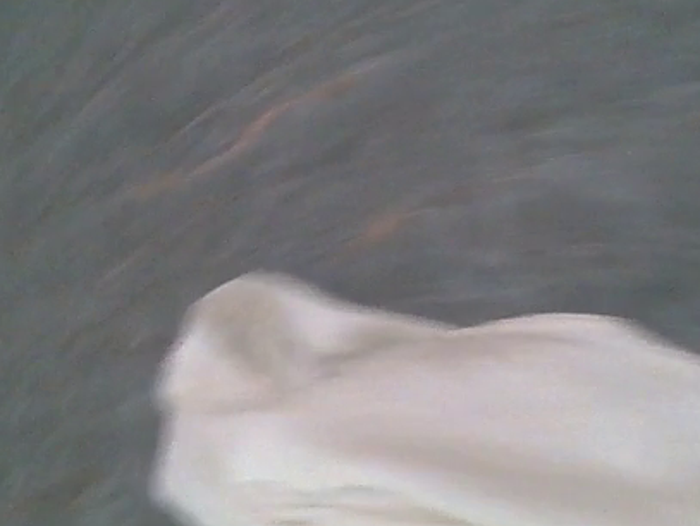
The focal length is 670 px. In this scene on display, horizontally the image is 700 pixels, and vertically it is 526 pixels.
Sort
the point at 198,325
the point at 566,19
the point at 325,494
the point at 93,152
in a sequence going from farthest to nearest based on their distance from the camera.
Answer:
the point at 93,152, the point at 566,19, the point at 198,325, the point at 325,494

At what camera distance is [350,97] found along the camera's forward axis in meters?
0.394

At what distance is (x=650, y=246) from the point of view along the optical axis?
0.999ft

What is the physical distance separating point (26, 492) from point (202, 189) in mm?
202

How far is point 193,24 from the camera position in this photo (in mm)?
459

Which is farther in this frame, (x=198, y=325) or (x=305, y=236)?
(x=305, y=236)

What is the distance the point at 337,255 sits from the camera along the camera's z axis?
36.1 centimetres

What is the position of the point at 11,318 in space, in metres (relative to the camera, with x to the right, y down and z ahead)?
(-0.215, 0.036, 0.428)

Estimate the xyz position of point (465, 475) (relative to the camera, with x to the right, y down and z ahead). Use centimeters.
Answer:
(3.9, 7.2, 22.3)

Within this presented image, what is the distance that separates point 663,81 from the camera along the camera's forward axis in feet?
1.084

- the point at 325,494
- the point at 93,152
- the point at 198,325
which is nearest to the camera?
the point at 325,494

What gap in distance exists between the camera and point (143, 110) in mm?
448

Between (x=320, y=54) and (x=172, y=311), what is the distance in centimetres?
17.6

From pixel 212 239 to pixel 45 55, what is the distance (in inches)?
8.89

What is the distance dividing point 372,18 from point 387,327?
7.67 inches

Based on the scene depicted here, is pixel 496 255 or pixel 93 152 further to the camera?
pixel 93 152

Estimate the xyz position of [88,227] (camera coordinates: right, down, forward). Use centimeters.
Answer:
(-16.5, -2.2, 43.1)

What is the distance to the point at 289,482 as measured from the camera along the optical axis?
238mm

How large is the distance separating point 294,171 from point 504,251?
13.1cm

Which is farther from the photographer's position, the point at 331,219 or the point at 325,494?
the point at 331,219

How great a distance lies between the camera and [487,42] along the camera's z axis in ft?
1.226

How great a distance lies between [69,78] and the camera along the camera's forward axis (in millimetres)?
486

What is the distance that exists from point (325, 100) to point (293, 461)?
231 millimetres
